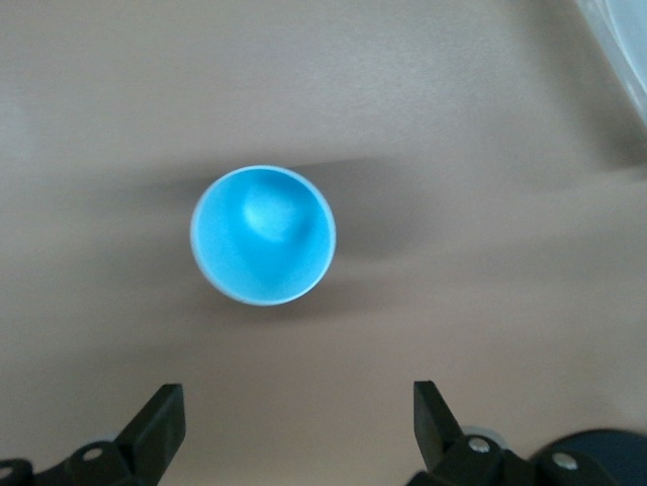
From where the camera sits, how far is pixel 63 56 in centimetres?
25.7

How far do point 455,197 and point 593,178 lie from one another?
0.342 ft

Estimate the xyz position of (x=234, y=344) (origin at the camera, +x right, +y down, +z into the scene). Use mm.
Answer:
(-76, 82, 321)

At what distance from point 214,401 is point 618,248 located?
0.35 meters

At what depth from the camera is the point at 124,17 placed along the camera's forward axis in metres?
0.25

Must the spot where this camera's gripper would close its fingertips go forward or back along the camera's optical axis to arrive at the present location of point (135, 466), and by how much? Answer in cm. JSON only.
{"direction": "back", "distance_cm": 5.2}

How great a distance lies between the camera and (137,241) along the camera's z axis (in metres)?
0.29

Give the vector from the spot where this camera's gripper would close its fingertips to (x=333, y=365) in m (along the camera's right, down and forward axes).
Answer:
(0.017, 0.042, 0.167)

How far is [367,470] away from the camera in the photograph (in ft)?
1.19

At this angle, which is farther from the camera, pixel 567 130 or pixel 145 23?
pixel 567 130

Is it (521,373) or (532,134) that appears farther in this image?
(521,373)

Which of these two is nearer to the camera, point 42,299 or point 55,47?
point 55,47

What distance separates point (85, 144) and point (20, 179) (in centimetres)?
5.6

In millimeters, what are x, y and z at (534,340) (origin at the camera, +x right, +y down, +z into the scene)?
(176, 81, 328)

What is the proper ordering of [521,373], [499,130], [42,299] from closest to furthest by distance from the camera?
[499,130], [42,299], [521,373]

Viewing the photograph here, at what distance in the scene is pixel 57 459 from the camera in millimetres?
349

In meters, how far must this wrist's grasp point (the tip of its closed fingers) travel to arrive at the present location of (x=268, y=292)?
0.09

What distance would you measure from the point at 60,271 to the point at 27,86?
0.436 feet

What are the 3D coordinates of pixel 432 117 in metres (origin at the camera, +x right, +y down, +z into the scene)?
(0.075, -0.089, 0.275)

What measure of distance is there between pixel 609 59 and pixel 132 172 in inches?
13.43

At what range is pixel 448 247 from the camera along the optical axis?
304mm

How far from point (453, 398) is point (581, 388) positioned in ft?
0.37

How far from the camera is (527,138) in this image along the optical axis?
28.0 cm

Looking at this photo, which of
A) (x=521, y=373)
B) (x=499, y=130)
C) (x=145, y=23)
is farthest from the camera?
(x=521, y=373)

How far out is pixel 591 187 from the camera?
0.29 metres

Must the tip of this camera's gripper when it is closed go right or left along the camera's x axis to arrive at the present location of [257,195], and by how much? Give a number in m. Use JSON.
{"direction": "left", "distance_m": 0.040}

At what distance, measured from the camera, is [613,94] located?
0.27 m
